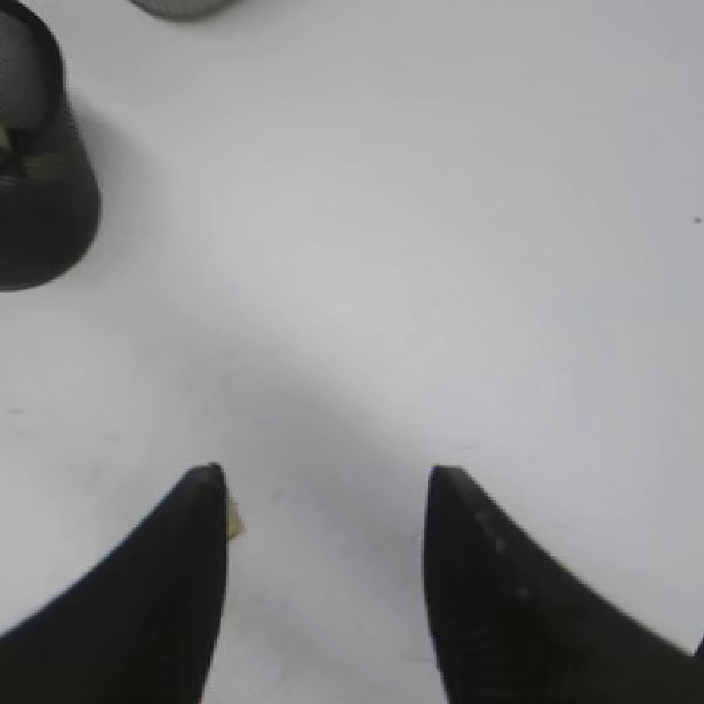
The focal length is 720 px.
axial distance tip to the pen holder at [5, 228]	16.1 cm
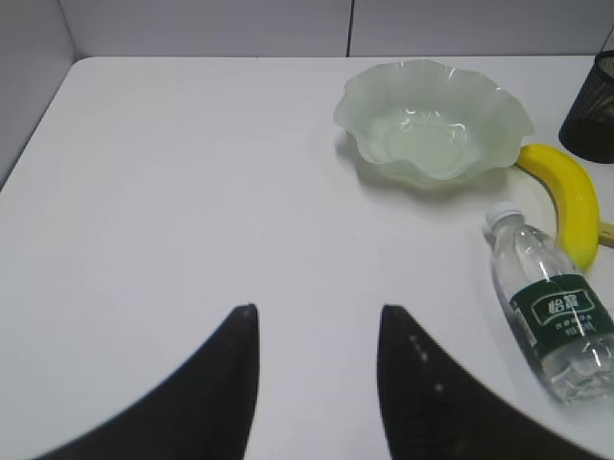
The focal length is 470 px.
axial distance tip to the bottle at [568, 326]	18.8 cm
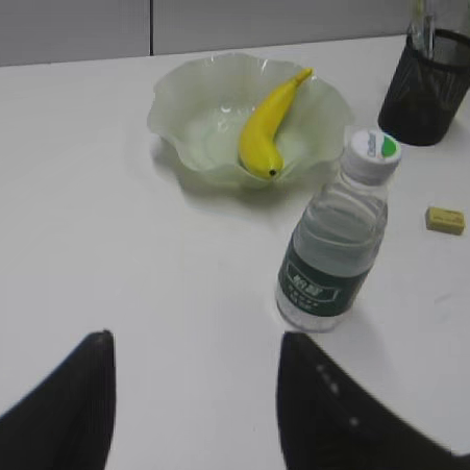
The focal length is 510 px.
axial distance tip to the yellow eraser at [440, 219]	36.7 cm
